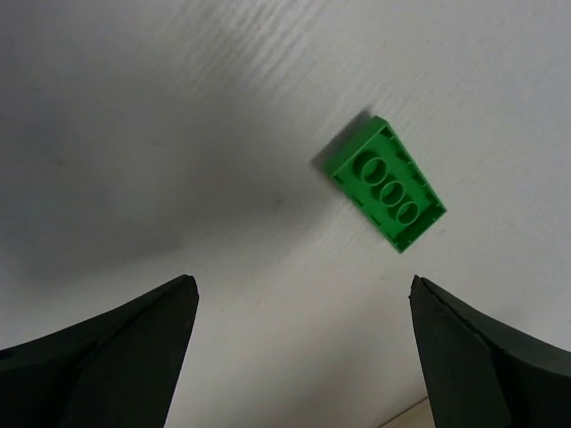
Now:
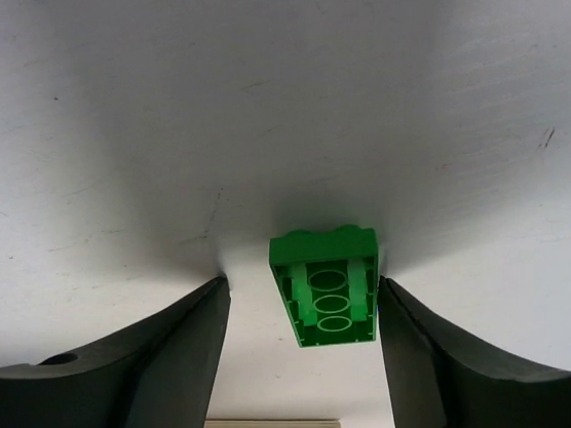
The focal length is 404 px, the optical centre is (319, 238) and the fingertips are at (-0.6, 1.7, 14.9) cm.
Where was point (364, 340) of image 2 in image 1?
[438, 215]
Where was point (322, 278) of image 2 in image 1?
[370, 171]
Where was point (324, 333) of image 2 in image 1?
[407, 228]
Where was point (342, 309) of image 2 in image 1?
[403, 194]
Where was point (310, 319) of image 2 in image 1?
[388, 220]
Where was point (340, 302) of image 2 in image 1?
[397, 187]
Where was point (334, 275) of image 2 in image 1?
[375, 163]
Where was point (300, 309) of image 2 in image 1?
[371, 213]
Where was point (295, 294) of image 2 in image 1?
[362, 198]
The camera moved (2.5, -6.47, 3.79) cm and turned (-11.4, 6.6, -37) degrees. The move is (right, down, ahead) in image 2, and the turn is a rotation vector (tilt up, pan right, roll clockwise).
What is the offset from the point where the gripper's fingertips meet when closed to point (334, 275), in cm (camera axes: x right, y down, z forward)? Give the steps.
Same point in image 1: (375, 163)
Lens distortion: small
Without the rotation = (375, 163) rotated by (11.4, -6.6, 37) degrees = (393, 120)
Disparity in y = 120 - 275 = -155 px
Pixels from centre = 120 - 238 = -118 px
Depth = (focal length × move down - pixels from centre × move ahead) / disparity = (404 × (-6.47) - (-118) × 3.79) / (-155) = (-2613.88 - (-447.22)) / (-155) = -2166.66 / (-155) = 14.0 cm
Right of the camera = (x - centre x) × depth / focal length = (334 - 319) × 14.0 / 404 = 0.5 cm
Down from the camera = (y - centre y) × depth / focal length = (275 - 238) × 14.0 / 404 = 1.3 cm
From the fingertips = (right, down, depth) - fingertips = (0.5, 1.3, 14.0) - (-0.6, 1.7, 14.9) = (1.1, -0.4, -0.9) cm
Would the fingertips close on that exact spot? maybe
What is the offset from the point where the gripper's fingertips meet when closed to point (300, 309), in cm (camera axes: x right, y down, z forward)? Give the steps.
Same point in image 1: (371, 213)
Lens distortion: small
Without the rotation = (371, 213) rotated by (11.4, -6.6, 37) degrees = (358, 159)
Disparity in y = 159 - 309 = -150 px
Pixels from centre = 159 - 238 = -79 px
Depth = (focal length × move down - pixels from centre × move ahead) / disparity = (404 × (-6.47) - (-79) × 3.79) / (-150) = (-2613.88 - (-299.41)) / (-150) = -2314.47 / (-150) = 15.4 cm
Right of the camera = (x - centre x) × depth / focal length = (300 - 319) × 15.4 / 404 = -0.7 cm
Down from the camera = (y - centre y) × depth / focal length = (309 - 238) × 15.4 / 404 = 2.7 cm
From the fingertips = (right, down, depth) - fingertips = (-0.7, 2.7, 15.4) - (-0.6, 1.7, 14.9) = (-0.1, 1.0, 0.5) cm
Would the fingertips close on that exact spot? maybe
